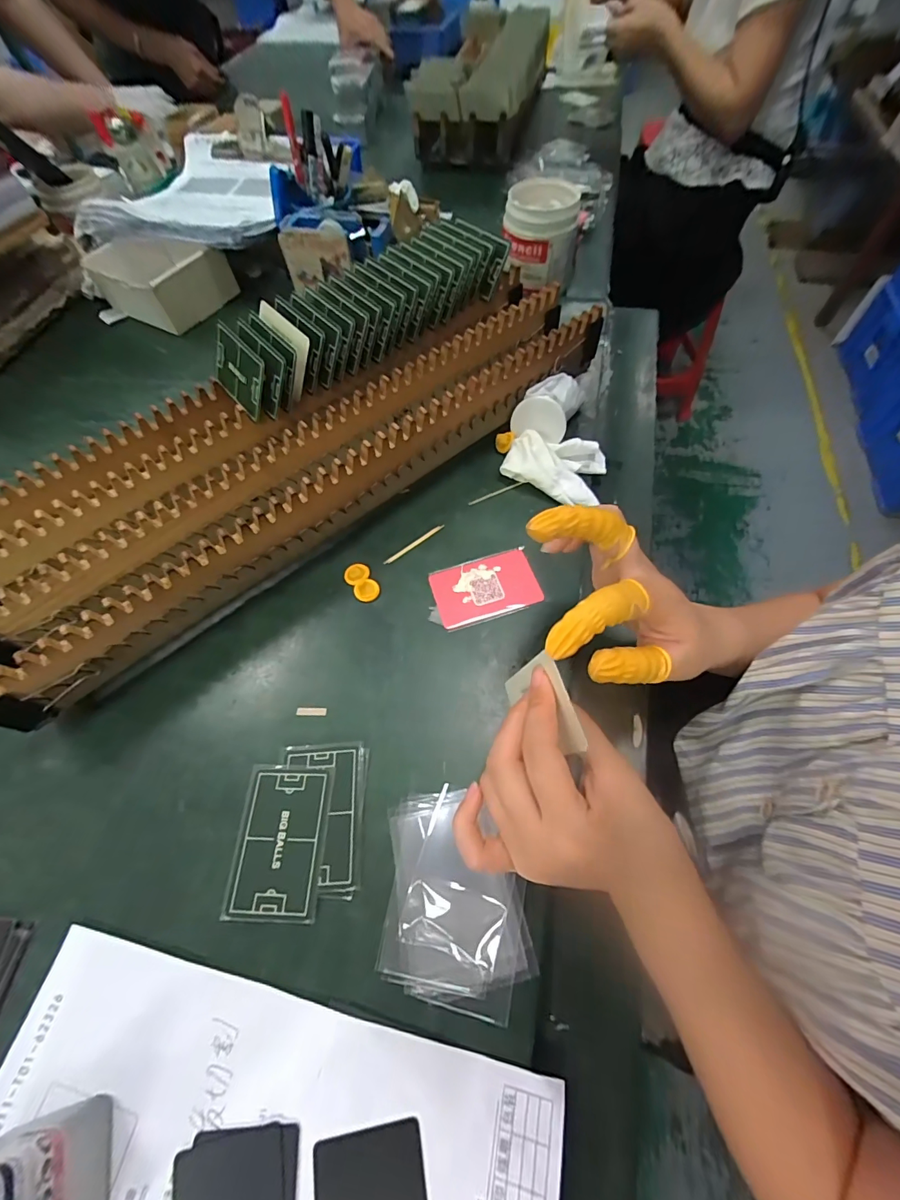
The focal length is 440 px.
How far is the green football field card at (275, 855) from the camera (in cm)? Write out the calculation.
Edges: (285, 766), (266, 922)
Real size: about 10.2 cm
Size in the image = sqrt((285 - 266)^2 + (922 - 766)^2) = 157 px
Distance from the camera = focal length * real size / size in the image = 440 * 10.2 / 157 = 28.6 cm
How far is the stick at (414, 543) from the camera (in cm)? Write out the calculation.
Edges: (384, 565), (442, 525)
Real size: about 6.3 cm
Size in the image = sqrt((442 - 384)^2 + (565 - 525)^2) = 70 px
Distance from the camera = focal length * real size / size in the image = 440 * 6.3 / 70 = 39.6 cm
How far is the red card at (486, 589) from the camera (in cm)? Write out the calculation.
Edges: (430, 616), (539, 583)
Real size: about 9.6 cm
Size in the image = sqrt((539 - 430)^2 + (616 - 583)^2) = 114 px
Distance from the camera = focal length * real size / size in the image = 440 * 9.6 / 114 = 37.1 cm
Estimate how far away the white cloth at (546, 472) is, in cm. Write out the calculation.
Edges: (506, 453), (603, 474)
Real size: about 9.3 cm
Size in the image = sqrt((603 - 506)^2 + (474 - 453)^2) = 99 px
Distance from the camera = focal length * real size / size in the image = 440 * 9.3 / 99 = 41.3 cm
